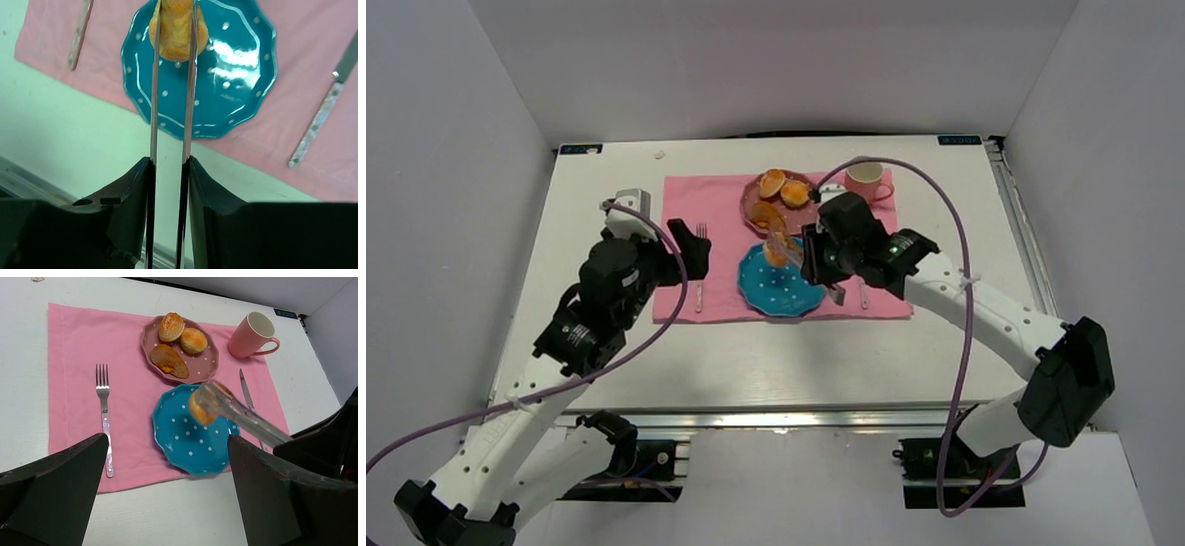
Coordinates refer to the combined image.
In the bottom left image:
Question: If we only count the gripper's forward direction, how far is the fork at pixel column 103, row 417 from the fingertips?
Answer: Around 0.169 meters.

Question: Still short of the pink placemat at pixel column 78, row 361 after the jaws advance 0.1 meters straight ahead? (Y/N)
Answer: Y.

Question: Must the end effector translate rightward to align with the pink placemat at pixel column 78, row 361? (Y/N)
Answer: N.

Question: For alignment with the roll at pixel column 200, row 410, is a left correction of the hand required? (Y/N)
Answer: N.

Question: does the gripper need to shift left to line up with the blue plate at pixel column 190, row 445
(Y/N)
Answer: N.

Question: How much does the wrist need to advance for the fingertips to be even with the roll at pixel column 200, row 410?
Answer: Around 0.158 meters.

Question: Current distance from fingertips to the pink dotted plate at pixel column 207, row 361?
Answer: Around 0.431 meters.

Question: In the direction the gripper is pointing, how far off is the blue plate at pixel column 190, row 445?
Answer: Around 0.150 meters.

